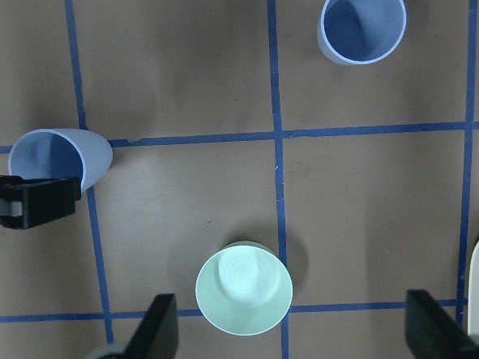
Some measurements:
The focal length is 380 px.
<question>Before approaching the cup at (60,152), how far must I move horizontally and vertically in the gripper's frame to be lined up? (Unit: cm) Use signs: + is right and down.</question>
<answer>[-25.2, -4.3]</answer>
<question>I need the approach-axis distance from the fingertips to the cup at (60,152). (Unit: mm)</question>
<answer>289</answer>
